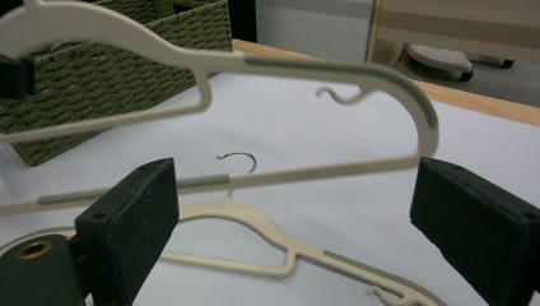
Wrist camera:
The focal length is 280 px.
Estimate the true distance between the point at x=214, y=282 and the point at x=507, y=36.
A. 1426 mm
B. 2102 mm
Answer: A. 1426 mm
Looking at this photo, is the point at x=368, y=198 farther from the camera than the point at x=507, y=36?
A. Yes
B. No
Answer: B. No
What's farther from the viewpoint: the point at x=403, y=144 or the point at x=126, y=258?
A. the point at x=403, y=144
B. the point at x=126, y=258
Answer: A. the point at x=403, y=144
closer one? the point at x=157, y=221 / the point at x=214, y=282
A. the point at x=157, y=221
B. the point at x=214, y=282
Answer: A. the point at x=157, y=221
